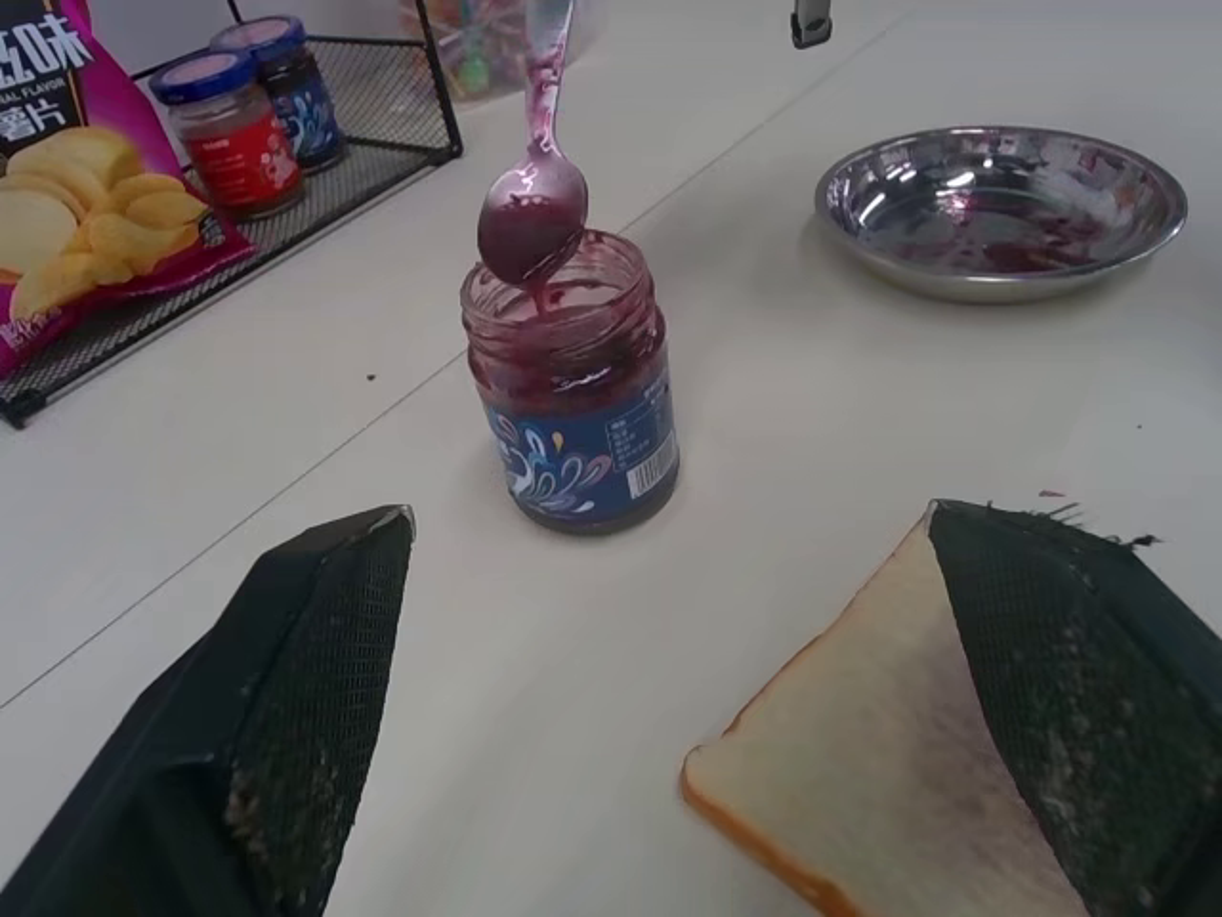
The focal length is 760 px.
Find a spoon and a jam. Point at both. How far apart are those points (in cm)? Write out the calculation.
Spoon: at (531, 218), depth: about 19.1 cm
Jam: at (566, 354), depth: about 19.2 cm
Difference across the image: about 3.6 cm
Depth difference = 19.2 - 19.1 = 0.1 cm
Straight-line distance = sqrt(difference across the image^2 + depth difference^2) = sqrt(3.6^2 + 0.1^2) = 3.6 cm
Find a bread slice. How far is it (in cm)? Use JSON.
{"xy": [860, 778], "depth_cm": 15.9}
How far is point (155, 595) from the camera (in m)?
0.248
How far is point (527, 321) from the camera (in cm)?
19.1
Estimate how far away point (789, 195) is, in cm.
38.5
